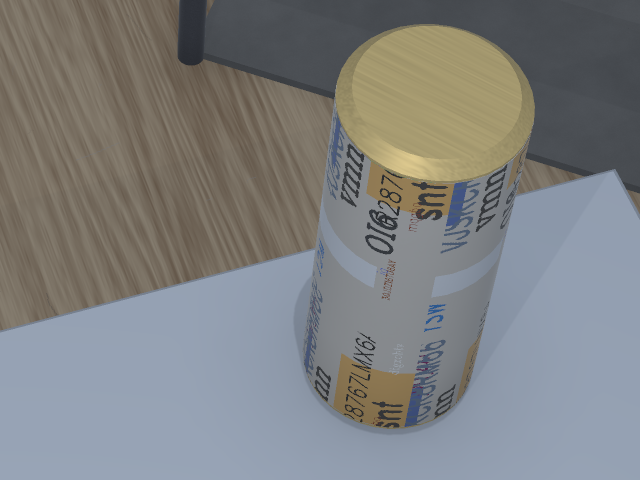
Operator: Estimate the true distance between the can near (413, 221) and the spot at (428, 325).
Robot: 5.1 centimeters
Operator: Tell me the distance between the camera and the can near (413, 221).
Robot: 60.5 centimeters
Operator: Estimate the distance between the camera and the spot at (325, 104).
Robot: 164.1 centimeters
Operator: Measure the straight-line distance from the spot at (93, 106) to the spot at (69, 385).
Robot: 94.0 centimeters
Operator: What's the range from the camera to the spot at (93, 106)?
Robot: 162.4 centimeters
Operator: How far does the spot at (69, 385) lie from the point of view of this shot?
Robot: 69.8 centimeters
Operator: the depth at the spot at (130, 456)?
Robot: 68.5 centimeters
